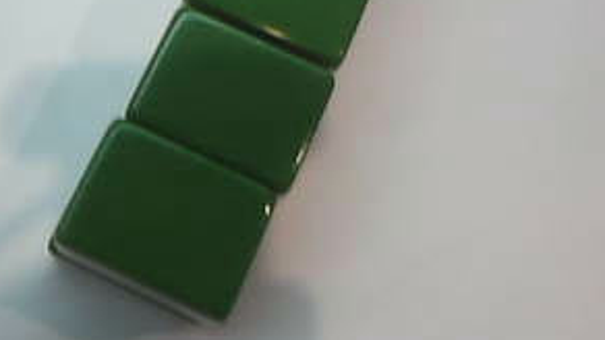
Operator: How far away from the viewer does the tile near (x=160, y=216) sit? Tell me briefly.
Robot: 9 inches or so.
